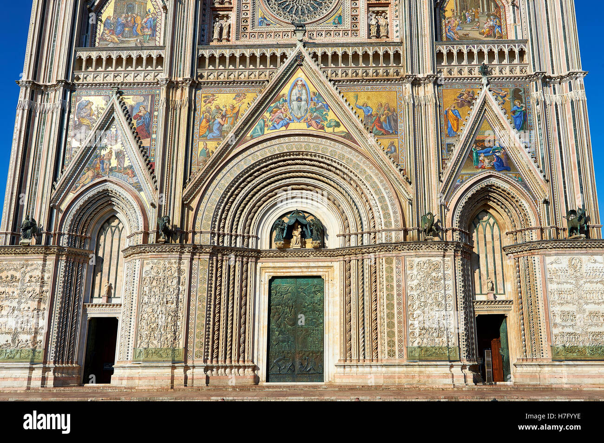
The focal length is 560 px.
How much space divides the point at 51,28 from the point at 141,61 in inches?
162

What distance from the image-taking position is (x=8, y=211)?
71.3 feet

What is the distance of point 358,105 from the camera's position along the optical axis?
75.1 feet

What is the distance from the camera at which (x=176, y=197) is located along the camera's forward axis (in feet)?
72.2

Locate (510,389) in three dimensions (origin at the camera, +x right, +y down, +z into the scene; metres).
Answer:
(6.93, 5.59, 18.67)

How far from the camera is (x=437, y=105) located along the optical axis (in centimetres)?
2252

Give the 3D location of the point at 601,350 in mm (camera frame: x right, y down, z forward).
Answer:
(10412, 4500, 19500)

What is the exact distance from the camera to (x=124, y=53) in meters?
23.8

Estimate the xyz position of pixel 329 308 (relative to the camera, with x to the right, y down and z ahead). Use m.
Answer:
(1.06, 3.42, 21.97)

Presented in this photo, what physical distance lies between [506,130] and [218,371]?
571 inches

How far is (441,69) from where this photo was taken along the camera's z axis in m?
23.0

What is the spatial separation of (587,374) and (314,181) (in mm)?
12180

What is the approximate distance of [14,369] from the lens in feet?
66.4

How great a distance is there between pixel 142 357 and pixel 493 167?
49.5 feet

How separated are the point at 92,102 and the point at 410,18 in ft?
44.8

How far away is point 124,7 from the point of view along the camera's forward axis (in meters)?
24.8

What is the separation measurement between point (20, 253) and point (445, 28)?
1943 centimetres

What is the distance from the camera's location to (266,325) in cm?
2191

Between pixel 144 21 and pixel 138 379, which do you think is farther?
pixel 144 21

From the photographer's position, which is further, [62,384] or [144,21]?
[144,21]
